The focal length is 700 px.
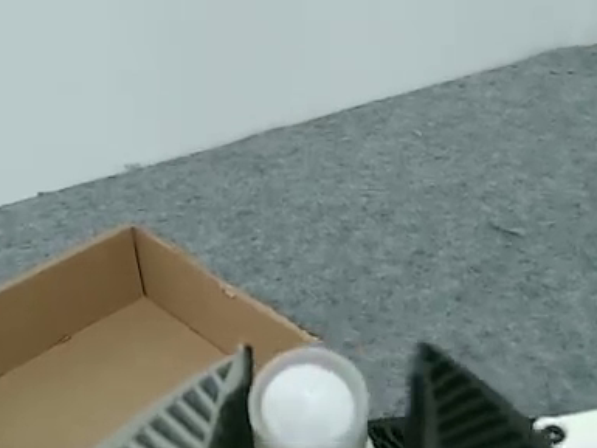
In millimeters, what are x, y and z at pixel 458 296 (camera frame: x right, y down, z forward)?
(118, 54, 509)

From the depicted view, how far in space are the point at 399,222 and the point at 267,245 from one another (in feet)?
0.358

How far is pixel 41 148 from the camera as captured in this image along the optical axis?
0.590 metres

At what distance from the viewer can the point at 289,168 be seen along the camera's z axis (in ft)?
2.061

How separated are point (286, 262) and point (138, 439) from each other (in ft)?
1.420

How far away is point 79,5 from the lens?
543mm

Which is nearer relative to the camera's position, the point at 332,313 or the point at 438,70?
the point at 332,313

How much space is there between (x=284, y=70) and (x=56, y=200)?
0.241 m

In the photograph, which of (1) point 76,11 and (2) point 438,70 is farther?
(2) point 438,70

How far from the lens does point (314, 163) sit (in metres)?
0.634

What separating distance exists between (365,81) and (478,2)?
0.511 ft

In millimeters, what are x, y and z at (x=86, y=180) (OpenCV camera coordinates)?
(-186, -38, 624)

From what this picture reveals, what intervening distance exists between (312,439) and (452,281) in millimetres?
419

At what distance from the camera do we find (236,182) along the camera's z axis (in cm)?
61.3

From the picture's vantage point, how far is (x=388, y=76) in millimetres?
745

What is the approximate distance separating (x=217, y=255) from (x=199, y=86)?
6.90 inches

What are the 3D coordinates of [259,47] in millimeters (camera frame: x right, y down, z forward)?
(-35, -161, 645)

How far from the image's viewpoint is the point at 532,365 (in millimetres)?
462

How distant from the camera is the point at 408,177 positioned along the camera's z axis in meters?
0.614

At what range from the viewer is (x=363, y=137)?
665 millimetres

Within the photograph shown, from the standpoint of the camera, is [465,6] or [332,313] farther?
[465,6]
